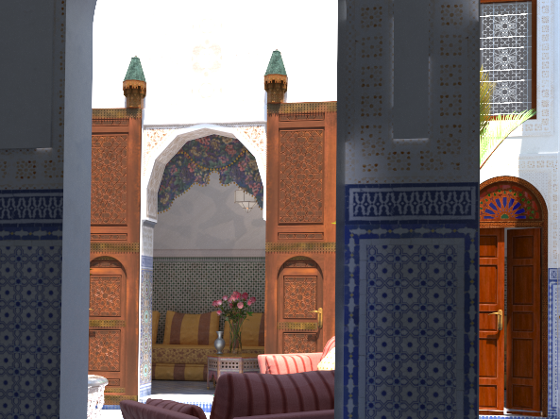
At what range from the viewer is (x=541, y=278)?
636 centimetres

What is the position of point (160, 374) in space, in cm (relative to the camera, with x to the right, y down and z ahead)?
(-124, 171, 850)

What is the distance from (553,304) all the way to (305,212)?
2.06m

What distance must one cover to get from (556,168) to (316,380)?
4143 mm

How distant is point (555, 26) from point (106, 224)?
3.93m

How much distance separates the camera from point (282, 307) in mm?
6621

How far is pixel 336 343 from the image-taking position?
183cm

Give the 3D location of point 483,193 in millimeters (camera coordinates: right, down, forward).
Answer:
(1601, -120, 6476)

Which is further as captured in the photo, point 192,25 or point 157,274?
point 157,274

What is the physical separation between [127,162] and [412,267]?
536 cm

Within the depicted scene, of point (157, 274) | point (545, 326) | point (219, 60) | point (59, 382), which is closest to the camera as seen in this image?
point (59, 382)

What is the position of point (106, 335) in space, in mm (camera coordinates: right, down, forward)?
(-1449, 1054, 6888)

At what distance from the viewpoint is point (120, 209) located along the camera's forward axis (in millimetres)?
6983

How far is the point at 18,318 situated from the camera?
6.97 ft

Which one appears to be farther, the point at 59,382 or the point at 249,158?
the point at 249,158

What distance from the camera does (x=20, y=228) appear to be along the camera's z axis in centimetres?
215

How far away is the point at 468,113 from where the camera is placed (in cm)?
195

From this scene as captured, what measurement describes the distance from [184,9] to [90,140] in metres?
5.23

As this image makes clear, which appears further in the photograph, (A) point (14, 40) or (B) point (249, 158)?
(B) point (249, 158)

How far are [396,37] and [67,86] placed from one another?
789mm

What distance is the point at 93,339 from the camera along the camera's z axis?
6896mm

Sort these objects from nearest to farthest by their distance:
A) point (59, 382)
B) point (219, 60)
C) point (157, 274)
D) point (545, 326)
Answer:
point (59, 382) < point (545, 326) < point (219, 60) < point (157, 274)

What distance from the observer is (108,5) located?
7294 mm
